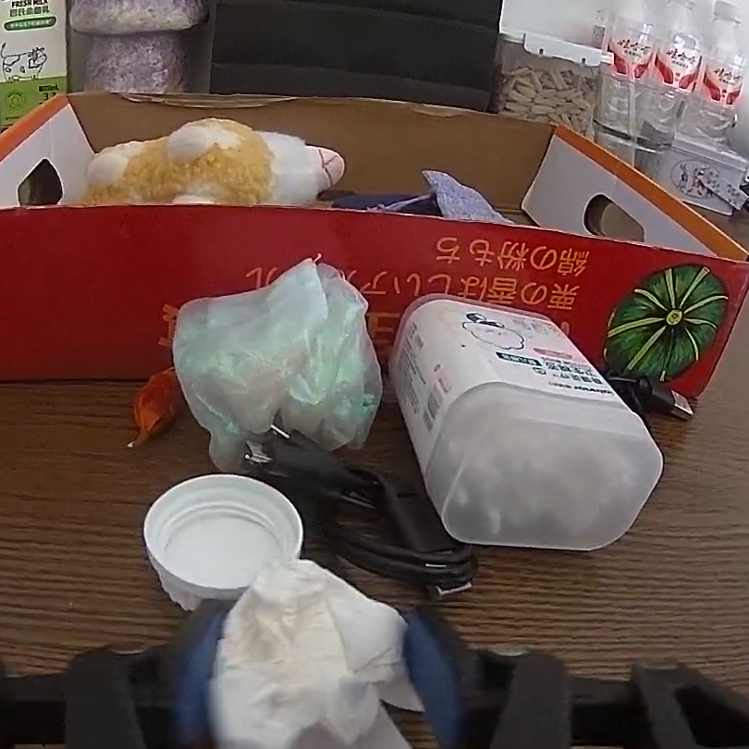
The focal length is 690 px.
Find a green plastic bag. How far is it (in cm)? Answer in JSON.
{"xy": [276, 363], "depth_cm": 18.5}
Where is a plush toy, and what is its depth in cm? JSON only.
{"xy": [206, 168], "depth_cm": 28.5}
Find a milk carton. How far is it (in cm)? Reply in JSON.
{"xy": [33, 13], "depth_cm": 51.7}
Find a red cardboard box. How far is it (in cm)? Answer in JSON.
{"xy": [105, 313], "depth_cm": 22.9}
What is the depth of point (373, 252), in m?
0.22
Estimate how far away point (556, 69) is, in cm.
54.1
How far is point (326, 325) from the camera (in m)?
0.19
